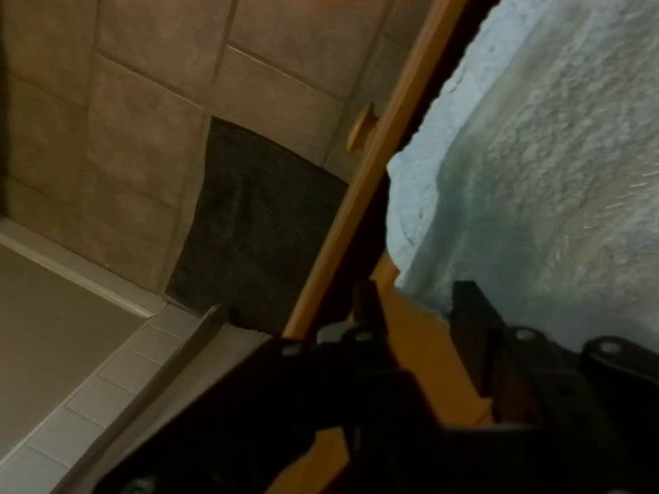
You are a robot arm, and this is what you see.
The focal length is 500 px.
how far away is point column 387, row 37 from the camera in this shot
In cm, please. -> Roughly 104.9 cm from the viewpoint.
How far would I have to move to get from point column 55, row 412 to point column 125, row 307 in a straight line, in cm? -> It's about 39.6 cm.
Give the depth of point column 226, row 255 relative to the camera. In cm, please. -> About 142.6 cm from the camera.
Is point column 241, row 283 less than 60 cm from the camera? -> no
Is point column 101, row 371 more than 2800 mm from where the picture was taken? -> no
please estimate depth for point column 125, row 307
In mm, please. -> 1490 mm, roughly.
